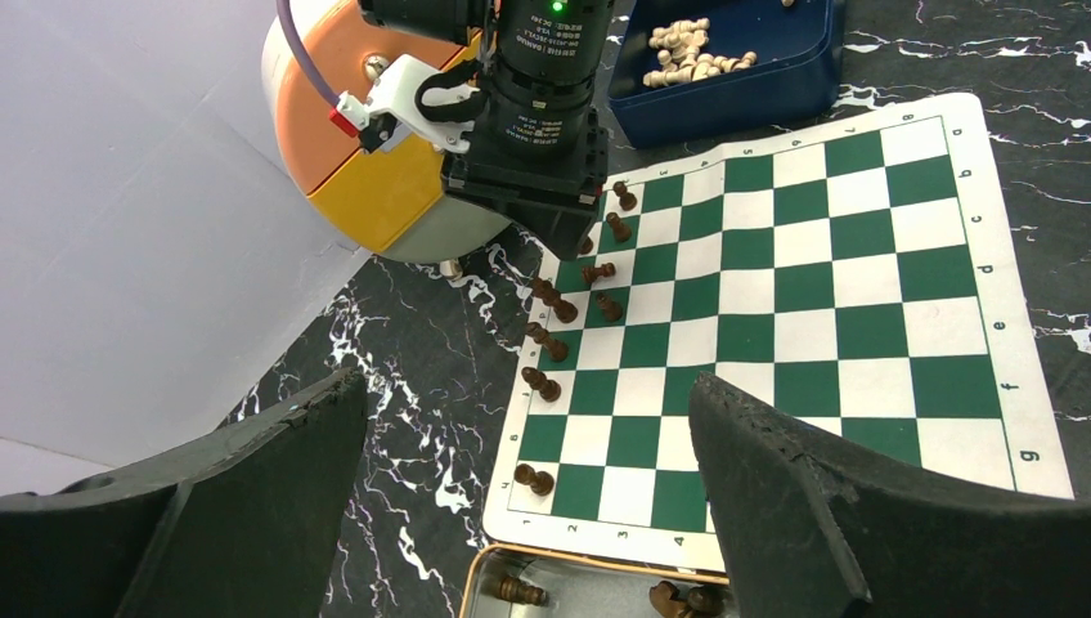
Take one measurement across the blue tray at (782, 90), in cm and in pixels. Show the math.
Actual size ≈ 19.7 cm
Edge pixels: (613, 74), (839, 74)
Apparent size = 839 − 613 = 226 px
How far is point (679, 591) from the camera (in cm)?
32.0
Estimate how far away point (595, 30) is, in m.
0.268
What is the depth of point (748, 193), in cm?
43.6
